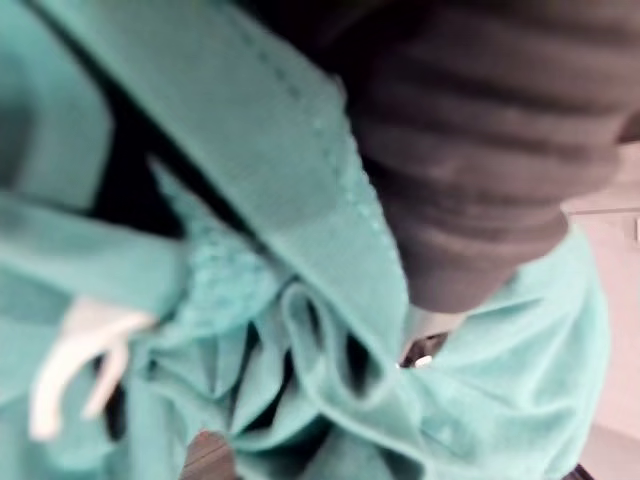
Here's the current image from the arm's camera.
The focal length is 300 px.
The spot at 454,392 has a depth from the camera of 9.5 cm.
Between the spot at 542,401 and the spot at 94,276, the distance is 12.6 cm.
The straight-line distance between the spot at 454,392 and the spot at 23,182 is 11.0 cm.
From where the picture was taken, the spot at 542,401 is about 10.0 cm away.
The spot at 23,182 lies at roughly 3.9 cm from the camera.
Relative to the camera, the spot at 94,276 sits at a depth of 4.3 cm.
